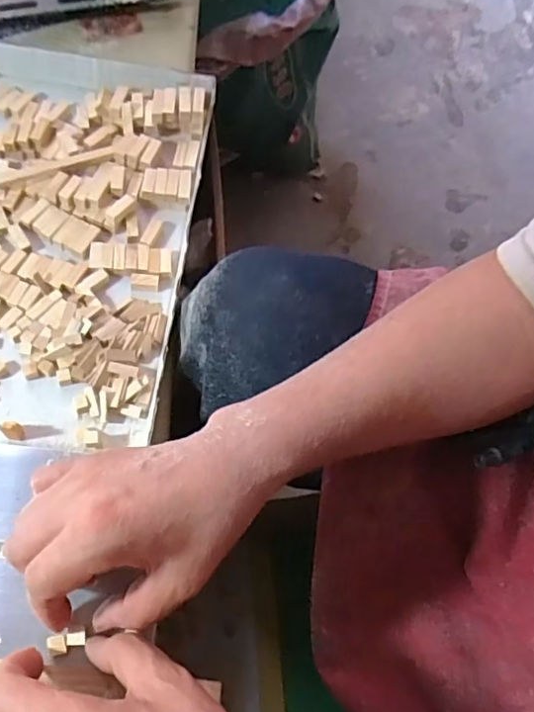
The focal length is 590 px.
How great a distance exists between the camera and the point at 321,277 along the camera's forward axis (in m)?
0.409

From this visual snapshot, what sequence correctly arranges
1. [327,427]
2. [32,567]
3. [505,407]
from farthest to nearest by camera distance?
1. [505,407]
2. [327,427]
3. [32,567]

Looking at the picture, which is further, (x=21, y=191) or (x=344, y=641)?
(x=21, y=191)

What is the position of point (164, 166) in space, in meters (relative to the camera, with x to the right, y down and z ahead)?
(-0.099, -0.165, 0.557)

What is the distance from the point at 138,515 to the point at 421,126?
1.689 m

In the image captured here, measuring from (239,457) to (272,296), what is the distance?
14.2cm

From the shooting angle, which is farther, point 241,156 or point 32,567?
point 241,156

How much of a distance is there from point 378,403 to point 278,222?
4.087 ft

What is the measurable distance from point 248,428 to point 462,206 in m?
1.473

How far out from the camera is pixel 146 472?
0.919ft

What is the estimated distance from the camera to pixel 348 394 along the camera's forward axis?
0.318m

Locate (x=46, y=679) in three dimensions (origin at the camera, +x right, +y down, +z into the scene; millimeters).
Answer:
(-117, 174, 275)

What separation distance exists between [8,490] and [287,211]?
128.7 cm

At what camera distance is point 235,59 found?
1.019m

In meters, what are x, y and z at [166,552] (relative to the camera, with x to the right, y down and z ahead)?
(-0.048, 0.095, 0.266)

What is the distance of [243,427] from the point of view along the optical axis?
0.302 m

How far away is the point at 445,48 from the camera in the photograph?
1.872 metres

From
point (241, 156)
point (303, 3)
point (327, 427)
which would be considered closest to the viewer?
point (327, 427)

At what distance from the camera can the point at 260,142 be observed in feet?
4.662

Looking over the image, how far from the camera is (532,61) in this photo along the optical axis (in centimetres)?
188.8

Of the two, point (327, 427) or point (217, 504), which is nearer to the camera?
point (217, 504)

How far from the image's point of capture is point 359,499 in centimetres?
39.9

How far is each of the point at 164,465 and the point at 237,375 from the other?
0.452ft
